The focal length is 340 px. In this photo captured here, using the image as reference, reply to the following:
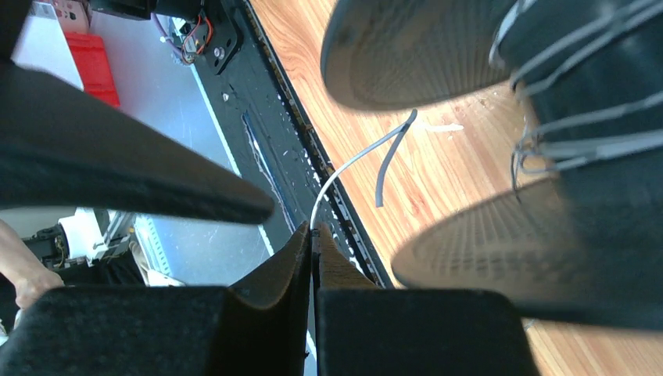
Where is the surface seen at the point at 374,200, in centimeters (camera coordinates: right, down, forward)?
(4.2, 1.3, 30.3)

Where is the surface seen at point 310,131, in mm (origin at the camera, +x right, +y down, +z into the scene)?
(-18, -55, 345)

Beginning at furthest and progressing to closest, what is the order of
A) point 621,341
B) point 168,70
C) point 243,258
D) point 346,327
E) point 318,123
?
point 168,70
point 243,258
point 318,123
point 621,341
point 346,327

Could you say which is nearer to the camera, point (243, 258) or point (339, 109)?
point (339, 109)

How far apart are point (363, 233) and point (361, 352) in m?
0.298

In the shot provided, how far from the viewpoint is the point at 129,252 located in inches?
37.64

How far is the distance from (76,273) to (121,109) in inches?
21.63

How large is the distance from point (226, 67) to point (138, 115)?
0.313 meters

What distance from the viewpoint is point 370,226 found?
0.313m

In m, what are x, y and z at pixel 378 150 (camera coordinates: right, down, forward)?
(0.043, -0.031, 0.293)

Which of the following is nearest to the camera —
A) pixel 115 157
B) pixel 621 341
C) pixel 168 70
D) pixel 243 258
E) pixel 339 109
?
pixel 115 157

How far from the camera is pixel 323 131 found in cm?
33.1

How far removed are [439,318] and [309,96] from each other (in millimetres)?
320

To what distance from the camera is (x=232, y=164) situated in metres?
0.441

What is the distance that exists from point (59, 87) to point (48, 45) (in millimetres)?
665

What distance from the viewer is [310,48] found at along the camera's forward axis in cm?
32.1

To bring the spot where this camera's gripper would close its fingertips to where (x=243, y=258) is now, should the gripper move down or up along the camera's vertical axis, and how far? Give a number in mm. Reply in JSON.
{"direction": "down", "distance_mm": 81}

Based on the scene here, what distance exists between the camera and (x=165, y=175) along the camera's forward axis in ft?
0.212

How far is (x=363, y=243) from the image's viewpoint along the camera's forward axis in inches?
12.91

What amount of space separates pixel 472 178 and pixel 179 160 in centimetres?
21.8

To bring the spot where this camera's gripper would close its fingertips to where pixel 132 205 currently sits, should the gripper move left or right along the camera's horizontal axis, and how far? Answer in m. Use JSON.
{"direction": "left", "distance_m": 0.030}

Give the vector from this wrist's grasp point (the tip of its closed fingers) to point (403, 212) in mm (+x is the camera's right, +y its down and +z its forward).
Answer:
(70, 3, 137)

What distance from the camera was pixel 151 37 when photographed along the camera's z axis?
538 mm

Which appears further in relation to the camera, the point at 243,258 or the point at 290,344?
the point at 243,258

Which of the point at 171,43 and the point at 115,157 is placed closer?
the point at 115,157

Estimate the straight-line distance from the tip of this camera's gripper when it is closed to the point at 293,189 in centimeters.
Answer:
22.9

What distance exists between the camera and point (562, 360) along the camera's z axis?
8.82 inches
